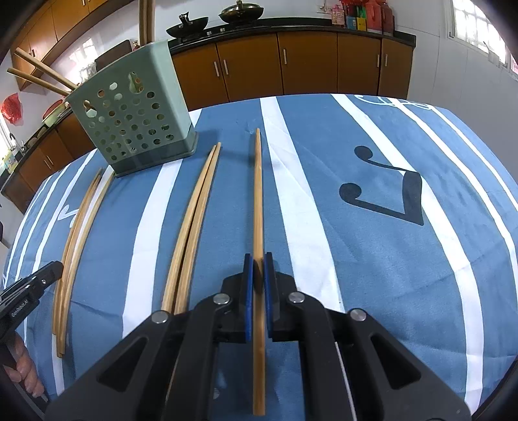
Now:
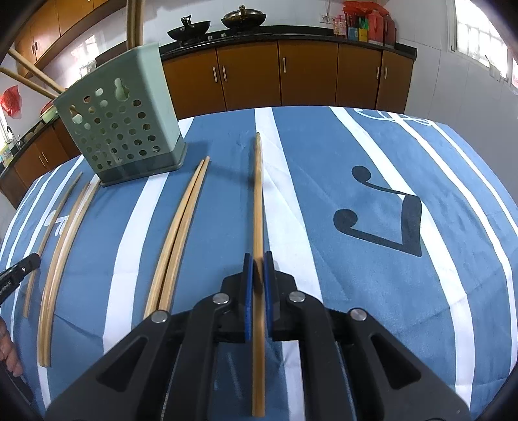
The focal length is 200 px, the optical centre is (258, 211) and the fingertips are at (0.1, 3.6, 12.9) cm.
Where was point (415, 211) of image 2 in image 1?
[415, 185]
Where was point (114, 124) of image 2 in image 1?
[128, 116]
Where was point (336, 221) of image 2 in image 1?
[342, 194]
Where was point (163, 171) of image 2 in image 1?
[176, 158]
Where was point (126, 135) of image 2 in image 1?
[141, 125]
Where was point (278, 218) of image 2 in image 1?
[289, 192]
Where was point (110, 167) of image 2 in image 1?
[124, 158]
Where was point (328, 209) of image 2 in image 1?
[333, 183]
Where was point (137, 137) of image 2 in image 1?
[151, 127]
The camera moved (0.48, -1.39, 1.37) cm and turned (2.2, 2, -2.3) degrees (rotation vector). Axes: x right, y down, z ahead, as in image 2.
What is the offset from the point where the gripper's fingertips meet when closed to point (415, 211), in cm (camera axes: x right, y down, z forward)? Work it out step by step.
Match in image 1: (415, 185)
Lens distortion: too large to triangulate
Estimated depth ≈ 14.5 cm
Right of the camera ≈ 14.9 cm
Down from the camera ≈ 0.1 cm
Offset = (right, down, depth) - fingertips = (14.9, 0.1, 14.5) - (0.1, 3.6, 12.9) = (14.8, -3.5, 1.6) cm
Between the fingers? no
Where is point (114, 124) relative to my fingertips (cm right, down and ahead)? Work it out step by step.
Match in image 1: (128, 116)
Lens distortion: too large to triangulate
Estimated depth ≈ 15.1 cm
Right of the camera ≈ -14.8 cm
Down from the camera ≈ -8.9 cm
Offset = (right, down, depth) - fingertips = (-14.8, -8.9, 15.1) - (0.1, 3.6, 12.9) = (-14.9, -12.5, 2.2) cm
Between the fingers? no
